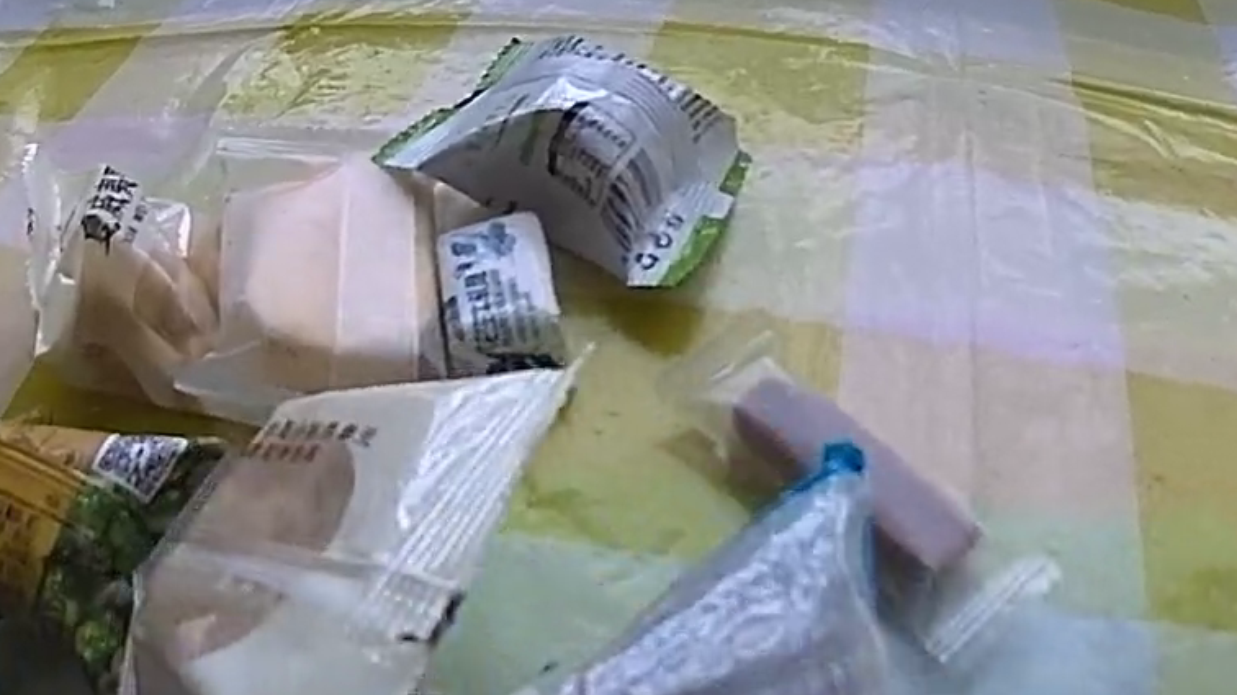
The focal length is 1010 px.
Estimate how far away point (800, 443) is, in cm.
15.9
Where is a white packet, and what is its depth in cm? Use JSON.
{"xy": [573, 131], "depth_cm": 18.4}
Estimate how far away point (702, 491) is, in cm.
16.8
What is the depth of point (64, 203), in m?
0.156
